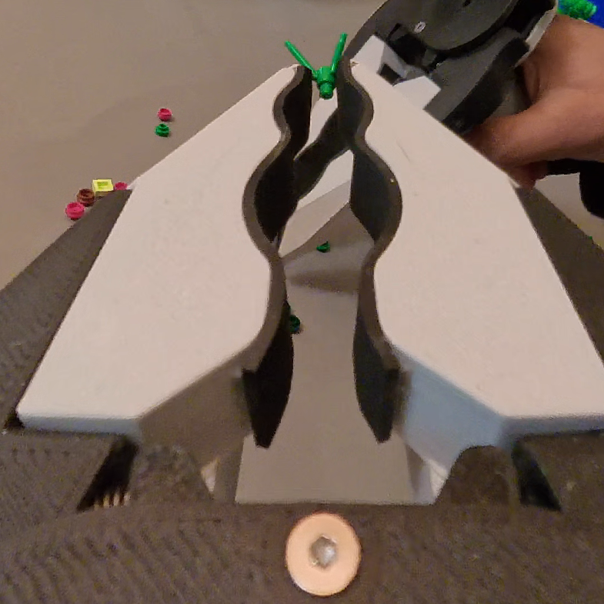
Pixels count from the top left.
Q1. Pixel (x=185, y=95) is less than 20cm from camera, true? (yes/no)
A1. no

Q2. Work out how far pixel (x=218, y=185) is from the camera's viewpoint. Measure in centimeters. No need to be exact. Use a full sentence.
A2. Relative to the camera, pixel (x=218, y=185) sits at a depth of 10cm.

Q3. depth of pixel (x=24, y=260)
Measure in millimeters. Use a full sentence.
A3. Pixel (x=24, y=260) has a depth from the camera of 252mm.

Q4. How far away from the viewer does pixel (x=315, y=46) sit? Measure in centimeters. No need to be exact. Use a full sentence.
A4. From the viewpoint of this photo, pixel (x=315, y=46) is 46cm away.

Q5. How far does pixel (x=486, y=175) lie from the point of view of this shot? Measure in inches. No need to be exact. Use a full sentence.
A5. Looking through the camera, pixel (x=486, y=175) is about 4in away.

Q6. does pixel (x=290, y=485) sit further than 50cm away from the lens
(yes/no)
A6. no

